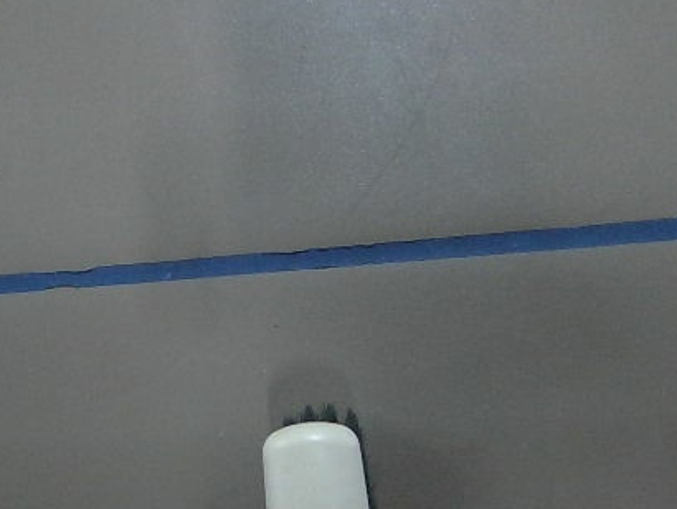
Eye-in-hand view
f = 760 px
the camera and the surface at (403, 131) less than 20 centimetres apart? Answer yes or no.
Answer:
no
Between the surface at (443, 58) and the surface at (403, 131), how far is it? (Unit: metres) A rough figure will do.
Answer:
~0.04 metres
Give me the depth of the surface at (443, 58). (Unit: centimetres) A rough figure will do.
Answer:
It's 38 centimetres away.
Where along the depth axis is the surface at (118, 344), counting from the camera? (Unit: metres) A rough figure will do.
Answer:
I'd estimate 0.37 metres.
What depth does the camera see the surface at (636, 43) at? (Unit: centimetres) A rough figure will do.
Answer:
That's 37 centimetres.
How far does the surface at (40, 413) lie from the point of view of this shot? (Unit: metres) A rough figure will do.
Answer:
Roughly 0.37 metres from the viewpoint.
